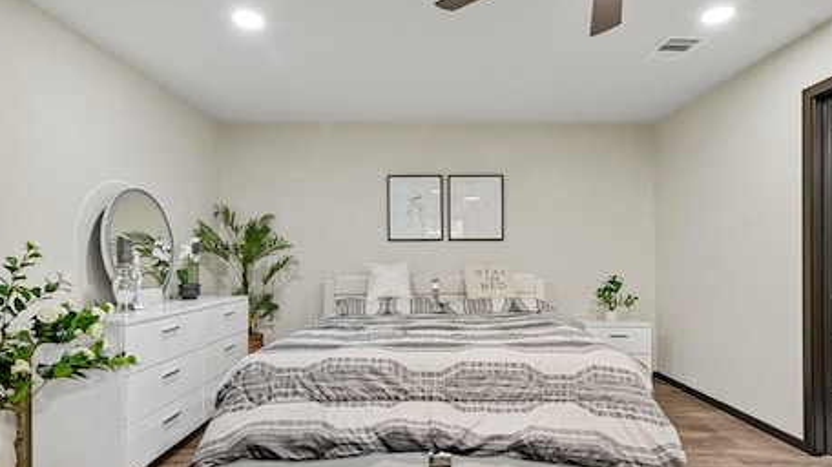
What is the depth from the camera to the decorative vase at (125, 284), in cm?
303.1
